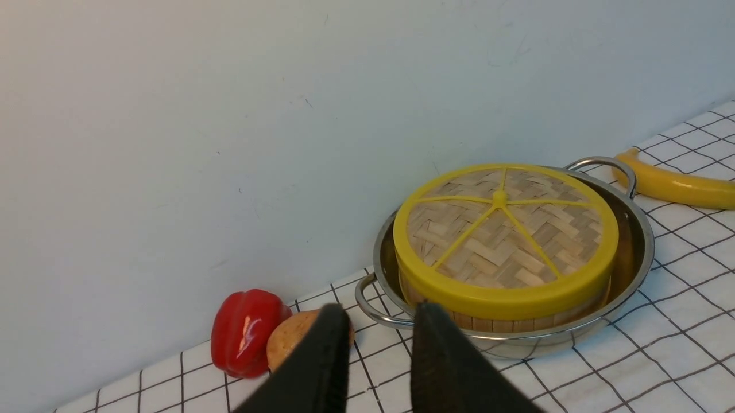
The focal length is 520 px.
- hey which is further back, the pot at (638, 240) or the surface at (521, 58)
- the surface at (521, 58)
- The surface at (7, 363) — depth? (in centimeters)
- approx. 54 centimeters
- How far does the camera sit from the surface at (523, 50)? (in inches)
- approx. 24 inches
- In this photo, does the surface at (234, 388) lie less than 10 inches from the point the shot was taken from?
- no
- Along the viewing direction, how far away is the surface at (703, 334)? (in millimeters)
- approx. 477 millimeters
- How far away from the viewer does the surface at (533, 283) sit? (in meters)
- approx. 0.45 meters
